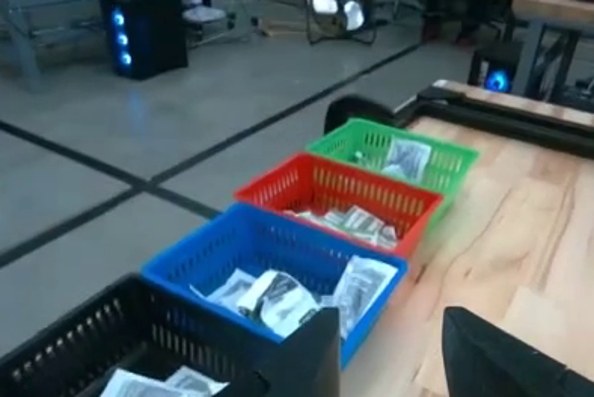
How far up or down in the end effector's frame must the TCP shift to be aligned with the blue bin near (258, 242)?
0.081 meters down

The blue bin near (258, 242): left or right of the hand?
left

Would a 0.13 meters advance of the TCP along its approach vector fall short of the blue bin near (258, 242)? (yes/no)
yes

